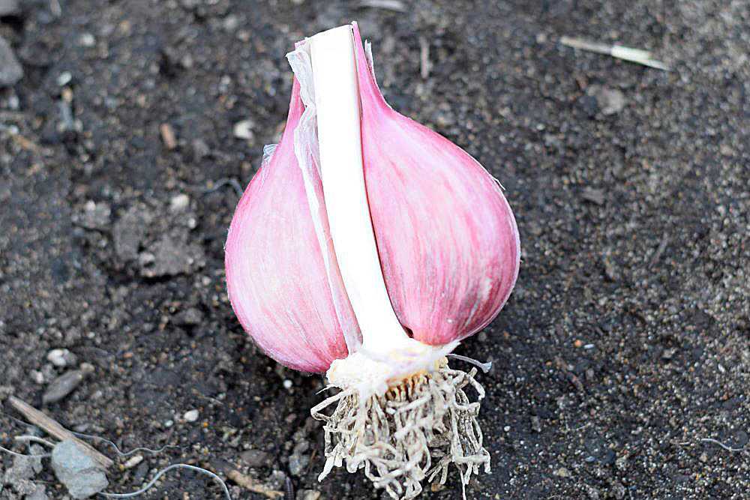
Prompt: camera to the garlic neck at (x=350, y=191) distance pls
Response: ~0.159 m

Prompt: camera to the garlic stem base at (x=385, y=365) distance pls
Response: ~0.154 m

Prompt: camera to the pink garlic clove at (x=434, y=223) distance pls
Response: ~0.154 m

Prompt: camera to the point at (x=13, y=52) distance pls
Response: ~0.217 m

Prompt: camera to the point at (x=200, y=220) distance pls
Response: ~0.200 m

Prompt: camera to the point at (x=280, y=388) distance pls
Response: ~0.184 m

